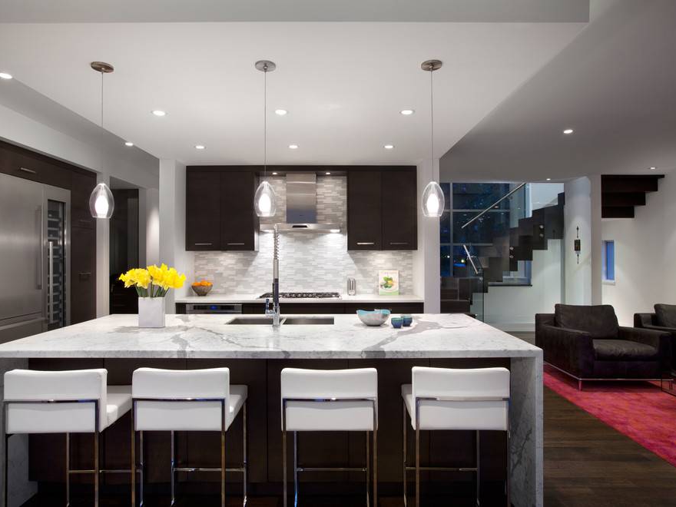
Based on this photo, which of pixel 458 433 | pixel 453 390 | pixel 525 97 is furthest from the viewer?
pixel 525 97

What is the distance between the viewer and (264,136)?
3.99m

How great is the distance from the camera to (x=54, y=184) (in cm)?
468

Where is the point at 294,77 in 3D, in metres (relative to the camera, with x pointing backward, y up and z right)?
(-2.66, 1.12, -0.28)

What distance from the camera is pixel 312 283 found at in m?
5.53

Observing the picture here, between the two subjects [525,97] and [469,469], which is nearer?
[469,469]

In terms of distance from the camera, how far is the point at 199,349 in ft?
7.22

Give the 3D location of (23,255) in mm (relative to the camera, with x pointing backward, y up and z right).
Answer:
(-4103, -20, -3153)

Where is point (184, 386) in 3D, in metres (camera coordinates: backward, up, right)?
(-2.06, -0.66, -0.76)

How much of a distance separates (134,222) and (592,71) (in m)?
7.12

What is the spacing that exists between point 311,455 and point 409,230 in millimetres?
3358

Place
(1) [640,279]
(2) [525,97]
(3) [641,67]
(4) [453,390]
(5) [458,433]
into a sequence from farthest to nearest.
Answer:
(1) [640,279]
(2) [525,97]
(3) [641,67]
(5) [458,433]
(4) [453,390]

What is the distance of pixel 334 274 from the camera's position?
18.2 ft

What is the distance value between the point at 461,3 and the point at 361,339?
1.83 m

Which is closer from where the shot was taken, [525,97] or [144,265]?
[525,97]

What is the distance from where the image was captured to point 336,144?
171 inches

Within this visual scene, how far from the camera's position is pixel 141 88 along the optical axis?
9.23 ft

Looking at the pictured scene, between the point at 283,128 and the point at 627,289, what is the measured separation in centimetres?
729

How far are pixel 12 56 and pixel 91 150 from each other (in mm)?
3178

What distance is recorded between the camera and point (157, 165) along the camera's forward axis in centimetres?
668

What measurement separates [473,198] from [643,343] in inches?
170

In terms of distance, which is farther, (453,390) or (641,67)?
(641,67)

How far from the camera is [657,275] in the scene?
709 centimetres
